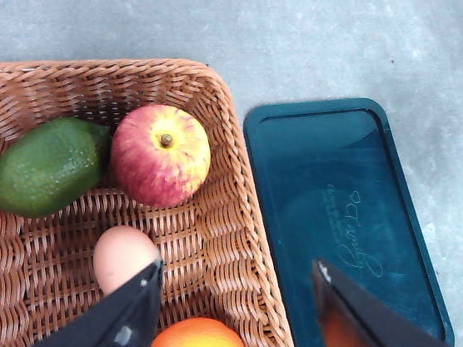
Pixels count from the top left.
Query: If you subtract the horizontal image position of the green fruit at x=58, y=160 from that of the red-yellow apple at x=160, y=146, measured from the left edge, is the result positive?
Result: yes
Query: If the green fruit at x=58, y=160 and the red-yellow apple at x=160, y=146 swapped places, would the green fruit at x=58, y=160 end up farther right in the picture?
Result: yes
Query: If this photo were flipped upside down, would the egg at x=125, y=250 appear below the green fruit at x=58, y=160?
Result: no
